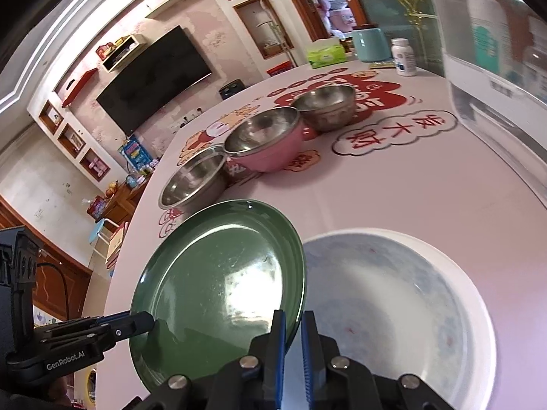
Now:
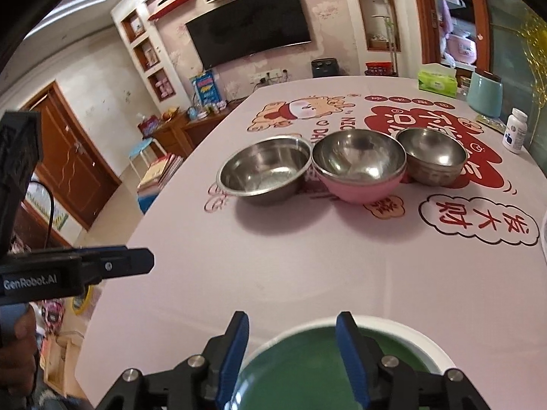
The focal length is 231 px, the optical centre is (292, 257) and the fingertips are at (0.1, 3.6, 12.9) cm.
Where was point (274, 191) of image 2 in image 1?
[204, 189]
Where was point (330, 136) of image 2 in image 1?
[235, 130]
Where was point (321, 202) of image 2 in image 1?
[249, 183]
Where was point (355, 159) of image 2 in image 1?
[262, 138]
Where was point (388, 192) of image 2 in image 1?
[296, 145]
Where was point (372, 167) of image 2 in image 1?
[277, 135]
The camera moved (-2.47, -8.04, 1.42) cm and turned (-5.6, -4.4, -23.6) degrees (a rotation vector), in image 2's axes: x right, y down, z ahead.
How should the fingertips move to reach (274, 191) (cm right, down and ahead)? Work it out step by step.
Match in image 1: (204, 189)
Lens distortion: too large to triangulate
Depth by eye ≈ 28.6 cm
Right of the camera ≈ -2.3 cm
Down from the camera ≈ -8.4 cm
From the fingertips = (right, down, depth) - fingertips = (-2.3, -8.4, 28.6) - (0.1, 3.6, 12.9) = (-2.4, -12.0, 15.7) cm
Is that point where the fingertips would close? no
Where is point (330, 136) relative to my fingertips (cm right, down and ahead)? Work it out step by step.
Match in image 1: (235, 130)
Lens distortion: too large to triangulate
Depth by eye ≈ 28.9 cm
Right of the camera ≈ 5.3 cm
Down from the camera ≈ -16.8 cm
From the fingertips = (right, down, depth) - fingertips = (5.3, -16.8, 28.9) - (0.1, 3.6, 12.9) = (5.2, -20.4, 16.0) cm
Is that point where the fingertips would close? no
